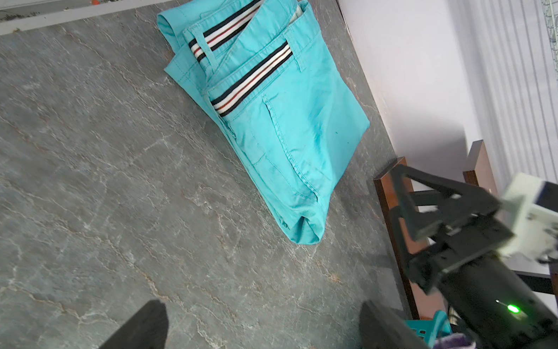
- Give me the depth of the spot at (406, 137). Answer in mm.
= 596
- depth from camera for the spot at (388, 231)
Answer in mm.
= 536
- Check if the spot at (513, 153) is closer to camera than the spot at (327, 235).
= No
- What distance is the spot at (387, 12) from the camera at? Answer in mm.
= 487
